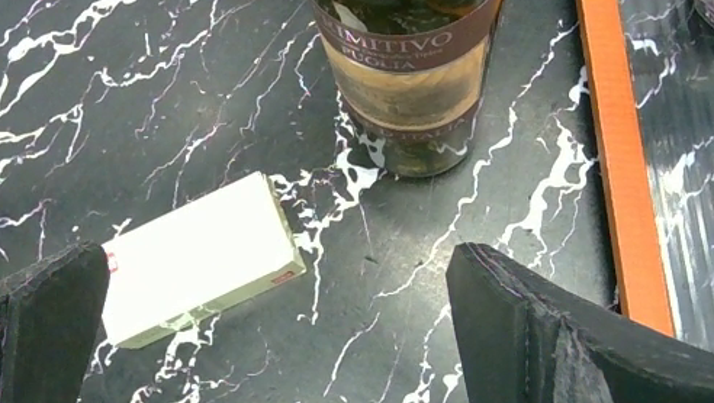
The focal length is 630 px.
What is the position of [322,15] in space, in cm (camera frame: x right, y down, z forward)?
(-1.2, -6.4, 21.5)

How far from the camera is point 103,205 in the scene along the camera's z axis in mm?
387

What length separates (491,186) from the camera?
14.26 inches

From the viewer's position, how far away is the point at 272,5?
40.9 cm

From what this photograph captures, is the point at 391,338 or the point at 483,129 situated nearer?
the point at 391,338

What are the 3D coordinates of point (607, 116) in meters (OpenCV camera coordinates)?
(0.131, -0.045, 0.339)

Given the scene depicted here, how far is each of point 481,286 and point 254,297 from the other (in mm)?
251

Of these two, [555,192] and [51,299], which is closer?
[51,299]

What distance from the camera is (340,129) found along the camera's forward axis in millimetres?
381

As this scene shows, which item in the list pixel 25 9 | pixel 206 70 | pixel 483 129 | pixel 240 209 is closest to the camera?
pixel 240 209

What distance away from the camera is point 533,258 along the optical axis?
1.146 feet

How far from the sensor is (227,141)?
0.39 m

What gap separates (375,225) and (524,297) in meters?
0.26

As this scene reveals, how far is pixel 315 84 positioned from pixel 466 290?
0.895ft

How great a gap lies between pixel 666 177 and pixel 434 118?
0.511 ft

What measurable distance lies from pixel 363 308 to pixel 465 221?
0.07 meters

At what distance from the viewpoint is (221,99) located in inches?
15.59

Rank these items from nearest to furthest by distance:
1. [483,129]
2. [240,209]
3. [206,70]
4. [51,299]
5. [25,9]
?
[51,299] < [240,209] < [483,129] < [206,70] < [25,9]

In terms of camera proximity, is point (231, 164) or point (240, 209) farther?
point (231, 164)

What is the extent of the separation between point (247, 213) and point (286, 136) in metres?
0.07

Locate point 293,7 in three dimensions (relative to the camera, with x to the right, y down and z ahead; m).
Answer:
(-0.042, -0.127, 0.407)

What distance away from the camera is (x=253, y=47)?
1.321 feet

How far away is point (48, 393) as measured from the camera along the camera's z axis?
0.11 meters
